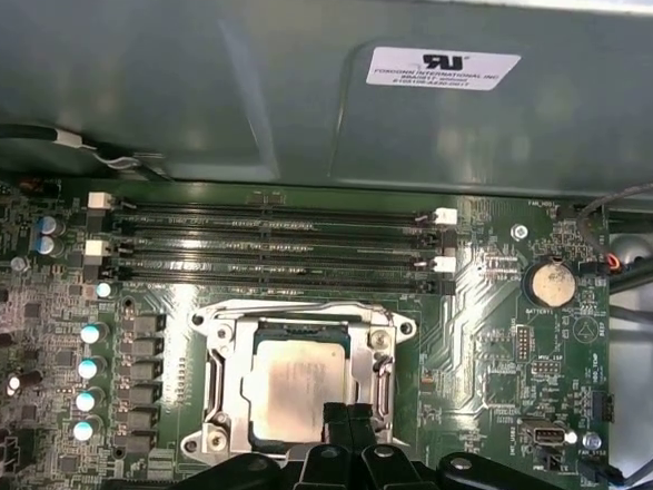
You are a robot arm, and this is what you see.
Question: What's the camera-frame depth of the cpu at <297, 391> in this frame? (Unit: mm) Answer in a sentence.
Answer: In this image, the depth of the cpu at <297, 391> is roughly 188 mm.

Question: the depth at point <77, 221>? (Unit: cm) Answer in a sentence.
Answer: From the viewpoint of this photo, point <77, 221> is 19.8 cm away.

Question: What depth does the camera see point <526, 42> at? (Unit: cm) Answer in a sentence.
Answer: Along the camera's viewing axis, point <526, 42> is 8.4 cm out.

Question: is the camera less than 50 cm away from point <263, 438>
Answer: yes

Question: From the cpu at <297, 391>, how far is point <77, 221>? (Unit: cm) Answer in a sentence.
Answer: The 3D distance between the cpu at <297, 391> and point <77, 221> comes to 12.5 cm.

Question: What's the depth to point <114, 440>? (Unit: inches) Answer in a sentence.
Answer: Looking through the camera, point <114, 440> is about 7.5 in away.

